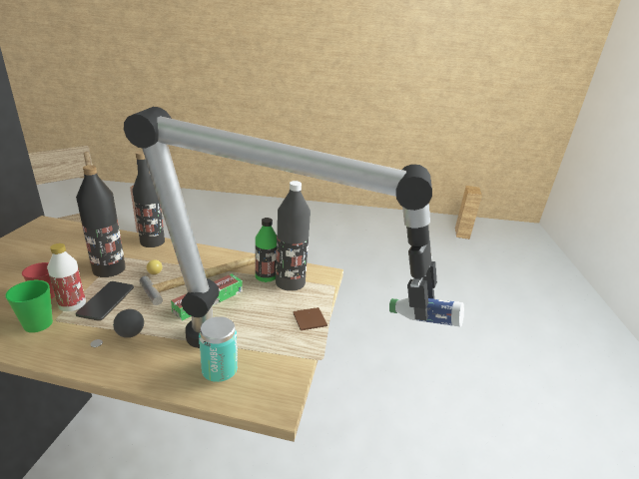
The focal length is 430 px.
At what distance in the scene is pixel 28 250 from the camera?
4.257 ft

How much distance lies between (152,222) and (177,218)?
0.52m

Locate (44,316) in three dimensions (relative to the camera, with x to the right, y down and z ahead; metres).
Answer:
(-0.640, 0.180, 0.998)

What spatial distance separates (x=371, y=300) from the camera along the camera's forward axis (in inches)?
108.12

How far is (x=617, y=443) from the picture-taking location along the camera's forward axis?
6.399 feet

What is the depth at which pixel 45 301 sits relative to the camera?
98.5cm

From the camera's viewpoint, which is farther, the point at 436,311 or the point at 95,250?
the point at 95,250

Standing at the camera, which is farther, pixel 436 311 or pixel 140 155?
pixel 140 155

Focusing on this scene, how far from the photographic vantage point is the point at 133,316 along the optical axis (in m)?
0.99

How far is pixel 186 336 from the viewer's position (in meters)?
1.00

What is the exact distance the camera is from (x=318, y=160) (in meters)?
0.75

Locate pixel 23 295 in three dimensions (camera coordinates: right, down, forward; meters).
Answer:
(-0.698, 0.133, 1.012)

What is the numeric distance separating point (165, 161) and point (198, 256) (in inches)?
8.53

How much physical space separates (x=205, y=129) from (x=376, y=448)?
62.63 inches

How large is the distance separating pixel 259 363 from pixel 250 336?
91 mm

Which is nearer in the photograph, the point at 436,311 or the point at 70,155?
the point at 436,311

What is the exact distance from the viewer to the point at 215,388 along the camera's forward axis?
90.2 cm

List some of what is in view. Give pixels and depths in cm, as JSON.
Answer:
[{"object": "phone", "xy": [105, 300], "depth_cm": 110.9}, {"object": "bottle", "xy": [65, 279], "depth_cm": 103.3}, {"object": "tile", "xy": [310, 318], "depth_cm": 111.2}, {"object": "ball", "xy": [128, 323], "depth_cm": 97.6}]
